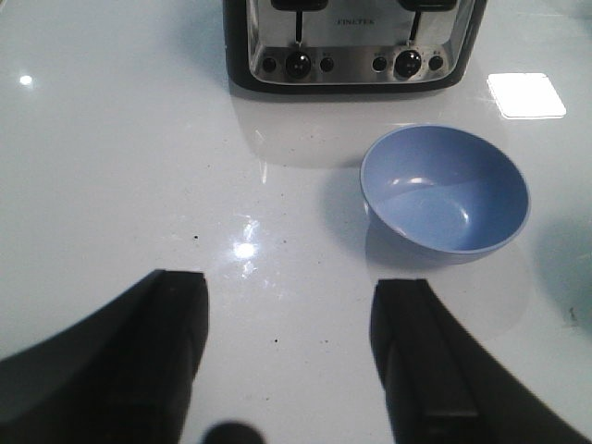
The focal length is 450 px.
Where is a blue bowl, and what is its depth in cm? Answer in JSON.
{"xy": [445, 193], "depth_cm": 42.6}
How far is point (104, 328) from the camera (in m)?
0.08
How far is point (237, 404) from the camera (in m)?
0.32
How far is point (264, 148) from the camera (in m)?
0.47
